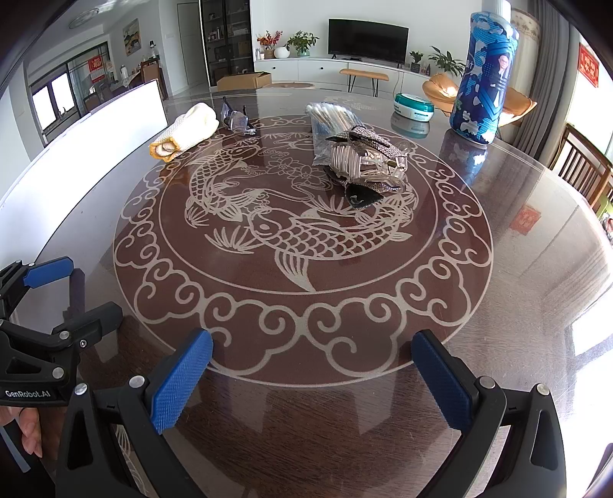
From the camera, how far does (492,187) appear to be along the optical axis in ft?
0.681

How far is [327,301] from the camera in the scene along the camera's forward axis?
127 mm

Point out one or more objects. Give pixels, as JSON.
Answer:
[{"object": "carp inlay", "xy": [517, 291]}]

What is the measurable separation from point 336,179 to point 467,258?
12.3 centimetres

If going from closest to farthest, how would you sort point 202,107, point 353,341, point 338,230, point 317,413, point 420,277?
point 317,413
point 353,341
point 420,277
point 338,230
point 202,107

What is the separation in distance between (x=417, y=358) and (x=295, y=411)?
64 millimetres

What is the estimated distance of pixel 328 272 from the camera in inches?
5.45

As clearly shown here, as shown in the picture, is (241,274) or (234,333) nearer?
(234,333)

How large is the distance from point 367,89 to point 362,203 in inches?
104.05

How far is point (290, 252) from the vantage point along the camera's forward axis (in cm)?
14.7

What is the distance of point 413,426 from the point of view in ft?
0.282

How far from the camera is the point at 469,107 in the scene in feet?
0.801

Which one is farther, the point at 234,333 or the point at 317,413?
the point at 234,333

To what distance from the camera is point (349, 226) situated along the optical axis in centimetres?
16.1

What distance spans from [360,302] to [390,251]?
44 millimetres

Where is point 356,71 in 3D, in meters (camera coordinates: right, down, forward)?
(0.465, -1.955, 1.775)

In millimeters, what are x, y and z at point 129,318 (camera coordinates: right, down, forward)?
(-117, 36, 116)

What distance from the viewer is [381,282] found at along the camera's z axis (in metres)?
0.134
